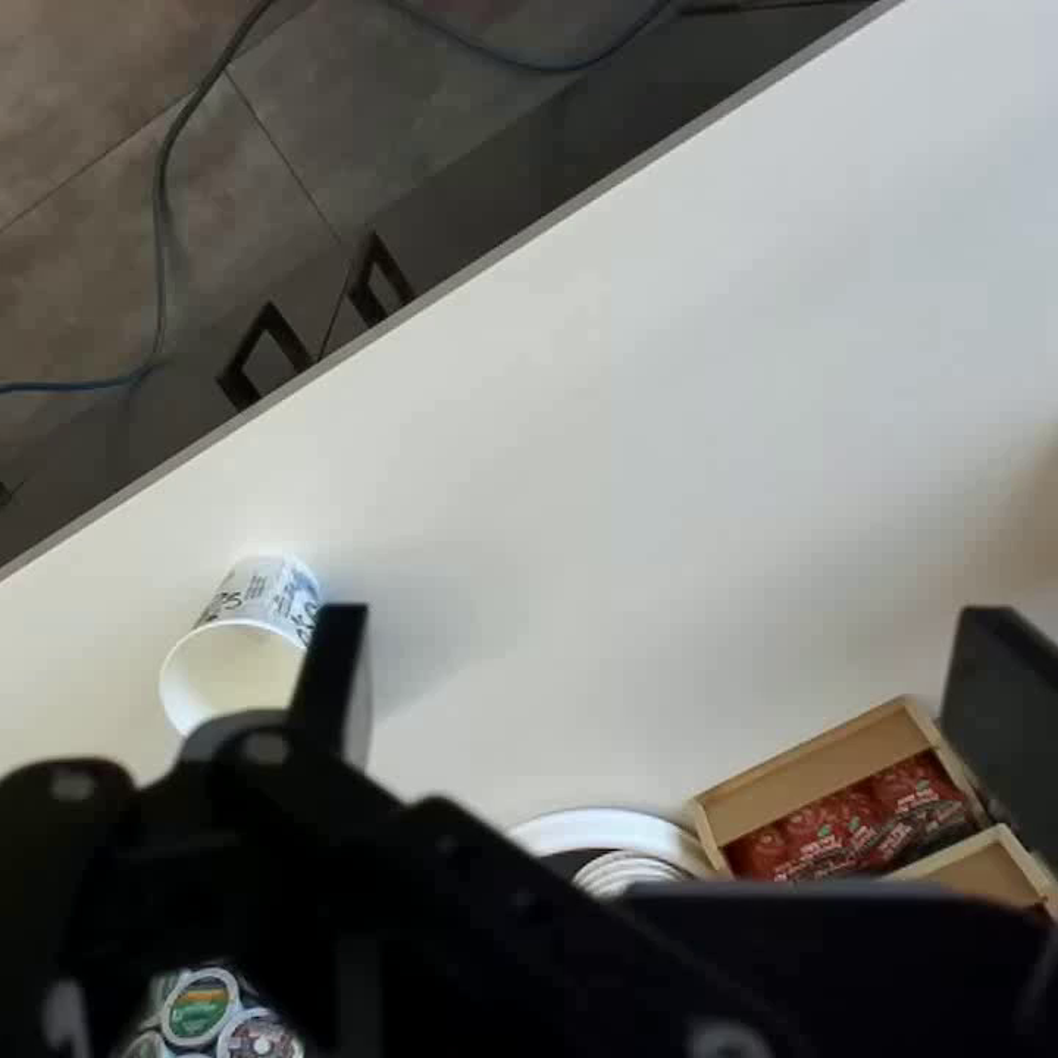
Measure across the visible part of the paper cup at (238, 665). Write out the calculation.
Real size ≈ 12.0 cm
Edge pixels: (188, 733), (309, 570)
Size in the image = √((309 - 188)² + (733 - 570)²) = 203 px
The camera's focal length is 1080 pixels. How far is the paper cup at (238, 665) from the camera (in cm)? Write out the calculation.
Depth = focal length × real size / size in the image = 1080 × 12.0 / 203 = 63.8 cm
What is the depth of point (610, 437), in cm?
63.1
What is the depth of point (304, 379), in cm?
62.6
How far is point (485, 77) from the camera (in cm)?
133.0
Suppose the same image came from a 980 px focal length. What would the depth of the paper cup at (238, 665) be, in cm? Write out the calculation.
Depth = focal length × real size / size in the image = 980 × 12.0 / 203 = 57.9 cm
